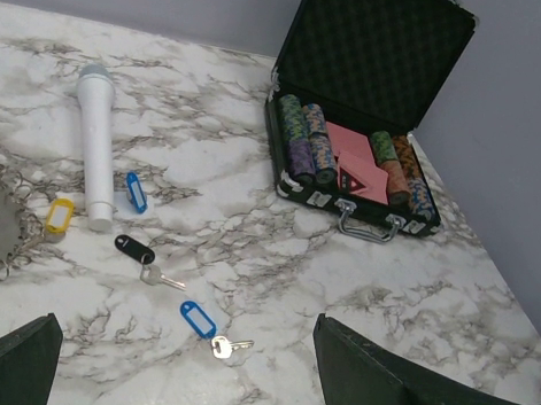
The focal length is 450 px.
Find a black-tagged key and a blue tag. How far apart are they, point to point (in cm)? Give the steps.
Black-tagged key: pixel (126, 244), depth: about 49.9 cm
Blue tag: pixel (193, 313), depth: about 49.1 cm
Gap in the image plane: about 10.6 cm
Depth gap = 49.9 - 49.1 = 0.8 cm
Straight-line distance = sqrt(gap in the image plane^2 + depth gap^2) = sqrt(10.6^2 + 0.8^2) = 10.6 cm
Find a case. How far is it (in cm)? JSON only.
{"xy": [371, 55], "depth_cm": 73.9}
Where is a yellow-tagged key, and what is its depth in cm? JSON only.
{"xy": [60, 212], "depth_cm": 48.6}
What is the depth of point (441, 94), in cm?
91.5
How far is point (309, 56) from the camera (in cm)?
72.3
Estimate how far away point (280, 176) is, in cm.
63.3
